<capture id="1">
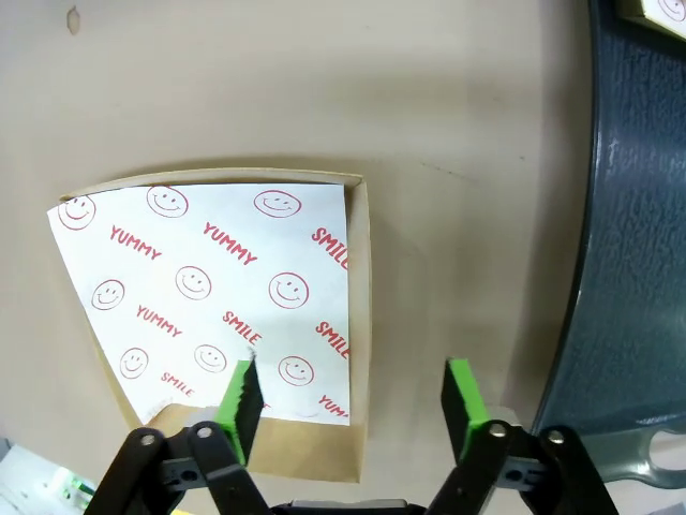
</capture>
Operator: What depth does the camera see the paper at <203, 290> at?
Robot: about 17.1 centimetres
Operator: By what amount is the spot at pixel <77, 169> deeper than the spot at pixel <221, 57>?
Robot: about 2.5 centimetres
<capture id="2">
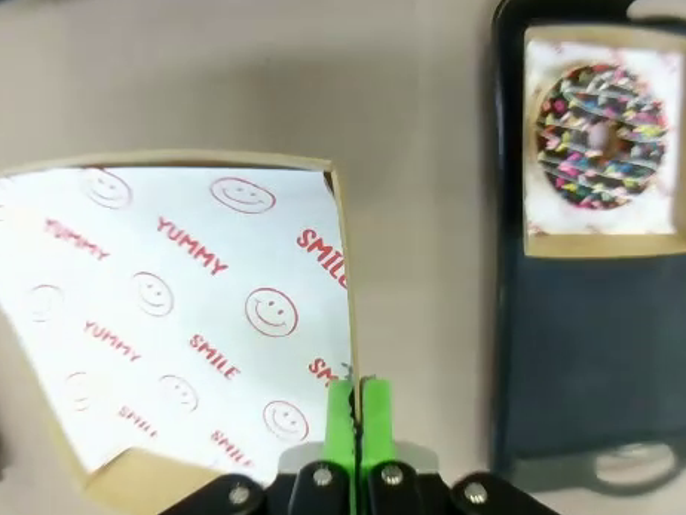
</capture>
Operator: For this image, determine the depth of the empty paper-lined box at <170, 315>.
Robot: about 15.5 centimetres
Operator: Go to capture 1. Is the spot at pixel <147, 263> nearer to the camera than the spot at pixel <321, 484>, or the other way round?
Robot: the spot at pixel <147, 263>
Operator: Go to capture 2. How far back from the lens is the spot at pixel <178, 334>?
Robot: about 15.9 centimetres
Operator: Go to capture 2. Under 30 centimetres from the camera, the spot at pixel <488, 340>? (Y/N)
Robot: N
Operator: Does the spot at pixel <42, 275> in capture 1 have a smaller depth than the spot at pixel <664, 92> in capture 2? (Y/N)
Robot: Y
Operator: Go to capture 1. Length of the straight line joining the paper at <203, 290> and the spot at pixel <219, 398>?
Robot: about 6.9 centimetres
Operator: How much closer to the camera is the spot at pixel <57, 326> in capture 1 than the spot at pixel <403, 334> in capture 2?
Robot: 19.5 centimetres
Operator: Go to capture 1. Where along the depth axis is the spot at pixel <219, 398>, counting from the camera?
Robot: about 19.9 centimetres
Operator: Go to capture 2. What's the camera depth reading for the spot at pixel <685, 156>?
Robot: about 31.1 centimetres
